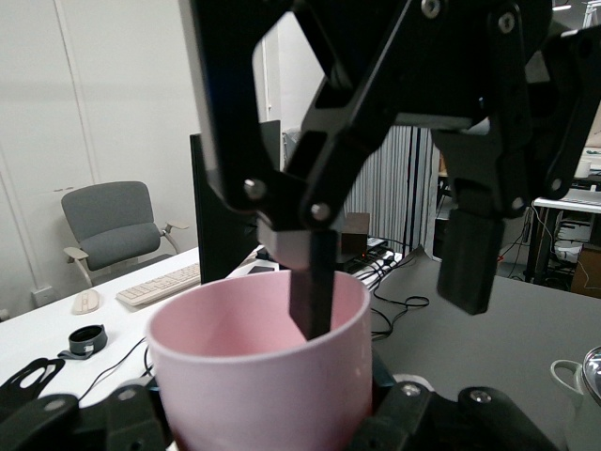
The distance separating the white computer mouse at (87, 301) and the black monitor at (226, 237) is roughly 508 mm.
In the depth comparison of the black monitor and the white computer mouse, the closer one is the black monitor.
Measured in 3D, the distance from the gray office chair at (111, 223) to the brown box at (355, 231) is 1481 mm.
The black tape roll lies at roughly 794 mm from the camera.
